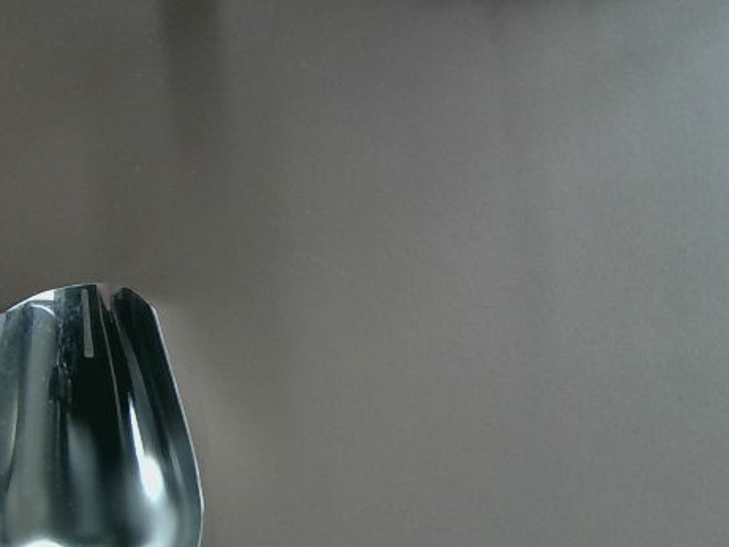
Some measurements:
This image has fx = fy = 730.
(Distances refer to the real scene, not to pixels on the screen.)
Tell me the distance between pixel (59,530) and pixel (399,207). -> 206 mm
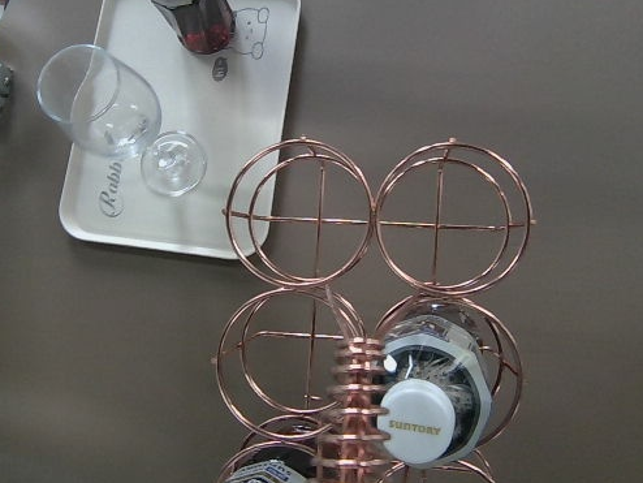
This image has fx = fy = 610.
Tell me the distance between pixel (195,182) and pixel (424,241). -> 236 mm
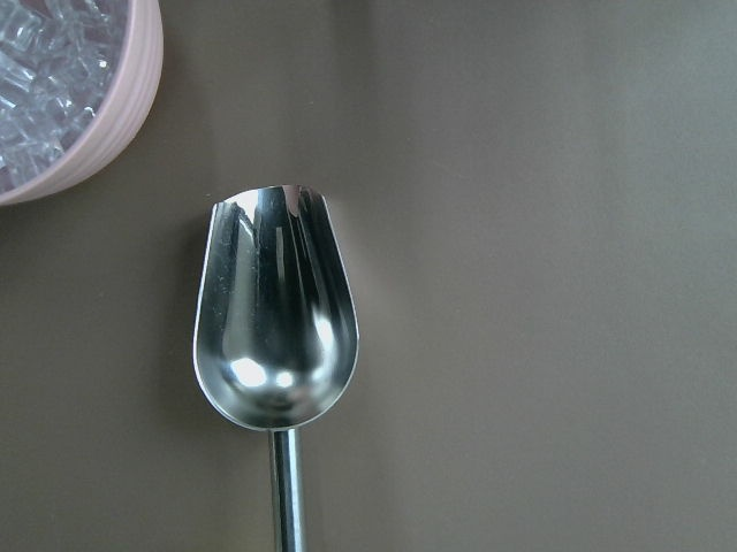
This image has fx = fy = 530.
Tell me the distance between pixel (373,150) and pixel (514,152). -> 87 mm
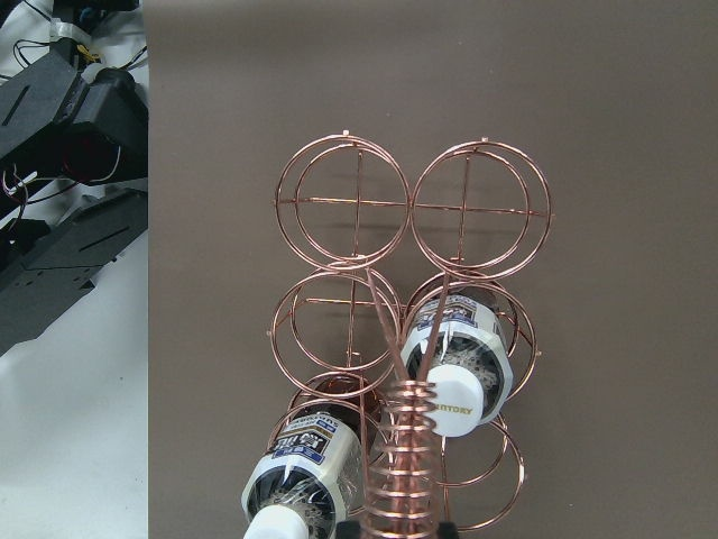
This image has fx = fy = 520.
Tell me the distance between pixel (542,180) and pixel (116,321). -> 484 mm
